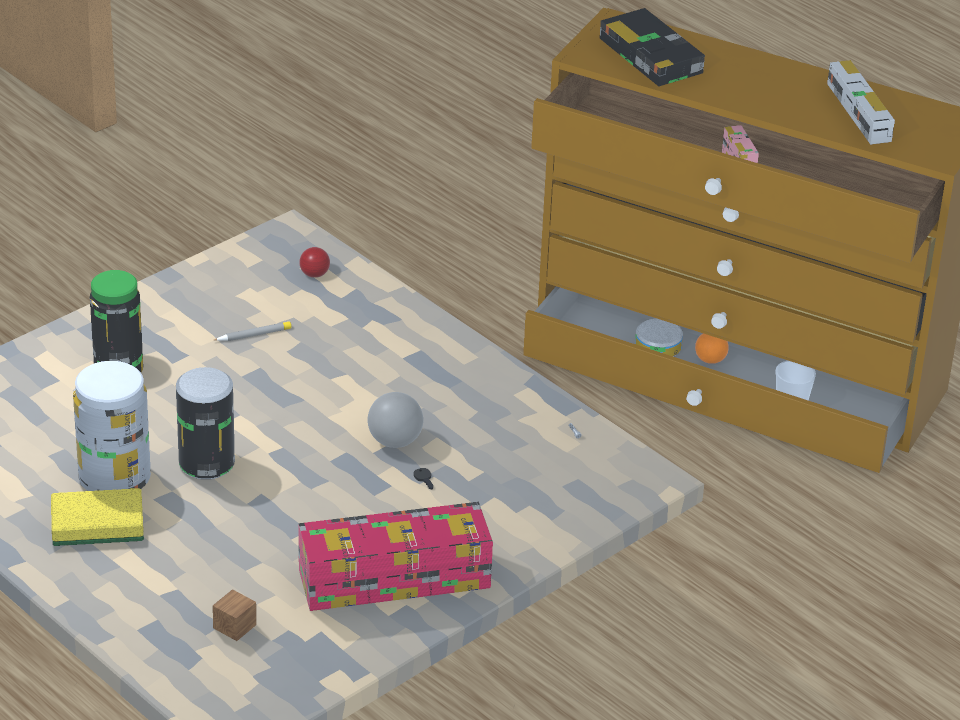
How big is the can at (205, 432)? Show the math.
Real size ~ 13.4 cm
Edge pixels: (204, 367), (206, 479)
Size in the image = sqrt((206 - 204)**2 + (479 - 367)**2) = 112 px
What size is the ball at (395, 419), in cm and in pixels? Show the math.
Real size ~ 6.5 cm
Edge pixels: (395, 392), (395, 447)
Size in the image = 447 - 392 = 55 px
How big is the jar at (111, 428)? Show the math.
Real size ~ 14.9 cm
Edge pixels: (108, 361), (114, 489)
Size in the image = sqrt((114 - 108)**2 + (489 - 361)**2) = 128 px
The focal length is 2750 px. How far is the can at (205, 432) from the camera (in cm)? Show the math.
Depth = focal length * real size / size in the image = 2750 * 13.4 / 112 = 329.0 cm
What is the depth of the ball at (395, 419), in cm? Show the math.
Depth = focal length * real size / size in the image = 2750 * 6.5 / 55 = 325.0 cm
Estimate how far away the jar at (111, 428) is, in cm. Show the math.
Depth = focal length * real size / size in the image = 2750 * 14.9 / 128 = 320.1 cm
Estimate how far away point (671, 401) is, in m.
4.857
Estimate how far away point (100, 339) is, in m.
3.331
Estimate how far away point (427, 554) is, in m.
3.043
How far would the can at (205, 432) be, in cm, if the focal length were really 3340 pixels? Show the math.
Depth = focal length * real size / size in the image = 3340 * 13.4 / 112 = 399.6 cm
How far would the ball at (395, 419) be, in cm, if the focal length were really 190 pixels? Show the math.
Depth = focal length * real size / size in the image = 190 * 6.5 / 55 = 22.5 cm
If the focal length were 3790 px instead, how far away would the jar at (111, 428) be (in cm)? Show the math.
Depth = focal length * real size / size in the image = 3790 * 14.9 / 128 = 441.2 cm
